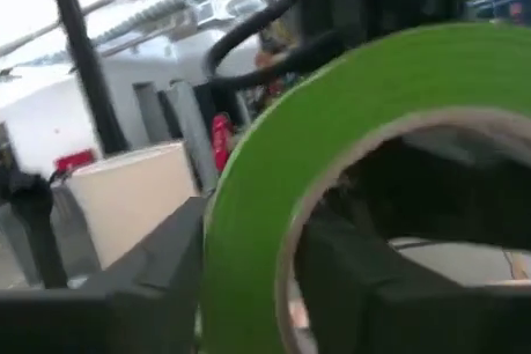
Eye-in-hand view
whats the distance gripper tips -> the green tape
Answer:
3 inches
